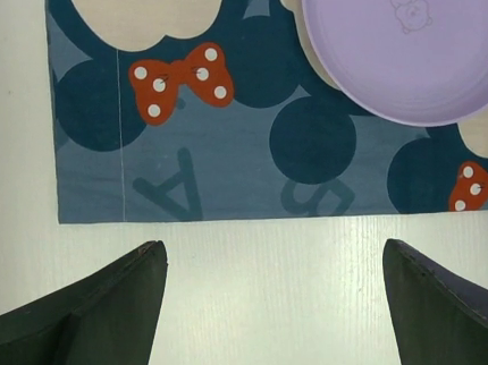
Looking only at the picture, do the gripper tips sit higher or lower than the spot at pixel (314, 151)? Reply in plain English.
The gripper tips are lower in the picture.
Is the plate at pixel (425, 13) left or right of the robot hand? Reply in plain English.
right
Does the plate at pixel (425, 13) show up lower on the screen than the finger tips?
No.
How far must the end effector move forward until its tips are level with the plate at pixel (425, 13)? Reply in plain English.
0.271 m more.
